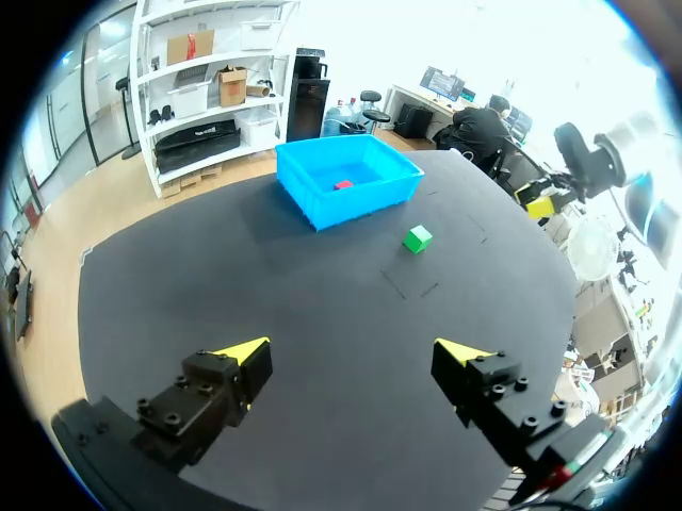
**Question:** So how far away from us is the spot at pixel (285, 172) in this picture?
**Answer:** 347 millimetres

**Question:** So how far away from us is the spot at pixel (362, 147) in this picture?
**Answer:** 453 millimetres

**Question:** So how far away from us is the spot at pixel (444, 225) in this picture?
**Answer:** 417 millimetres

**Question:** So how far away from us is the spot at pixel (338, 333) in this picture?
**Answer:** 248 millimetres

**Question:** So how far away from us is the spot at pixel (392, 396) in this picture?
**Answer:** 214 millimetres

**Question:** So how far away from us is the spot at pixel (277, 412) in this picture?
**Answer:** 180 millimetres

